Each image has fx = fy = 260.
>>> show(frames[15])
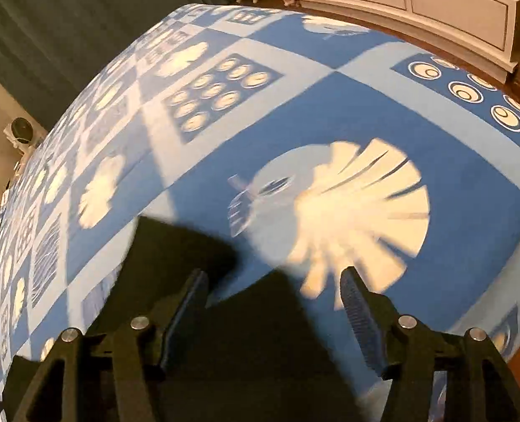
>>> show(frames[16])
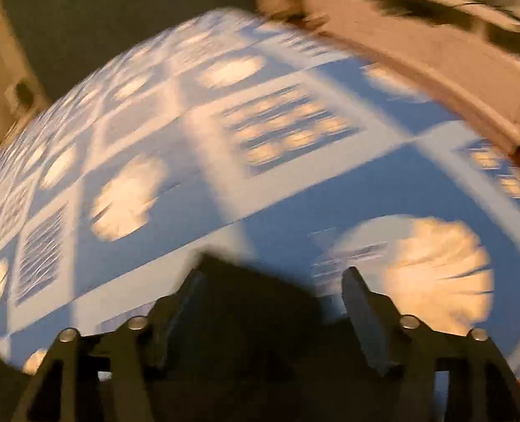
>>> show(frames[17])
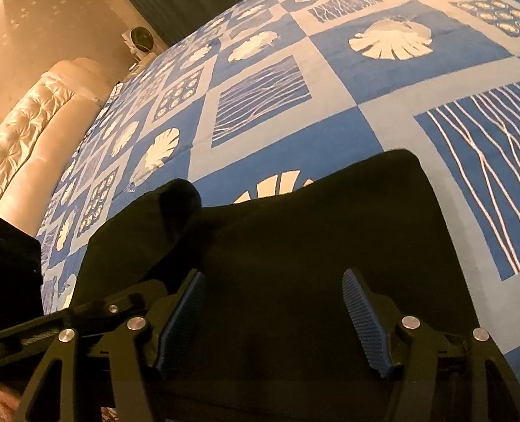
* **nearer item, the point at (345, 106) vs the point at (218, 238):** point at (218, 238)
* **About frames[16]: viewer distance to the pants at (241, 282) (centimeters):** 19.8
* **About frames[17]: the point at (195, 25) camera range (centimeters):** 229.6
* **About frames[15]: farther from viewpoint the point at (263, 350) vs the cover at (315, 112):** cover at (315, 112)
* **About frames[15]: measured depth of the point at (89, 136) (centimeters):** 50.8
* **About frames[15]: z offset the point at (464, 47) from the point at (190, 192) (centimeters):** 41.0
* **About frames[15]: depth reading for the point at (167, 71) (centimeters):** 46.5
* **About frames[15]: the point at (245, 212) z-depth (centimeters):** 22.1
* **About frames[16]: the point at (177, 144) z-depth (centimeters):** 33.6
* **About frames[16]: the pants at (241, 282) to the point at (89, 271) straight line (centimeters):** 19.6
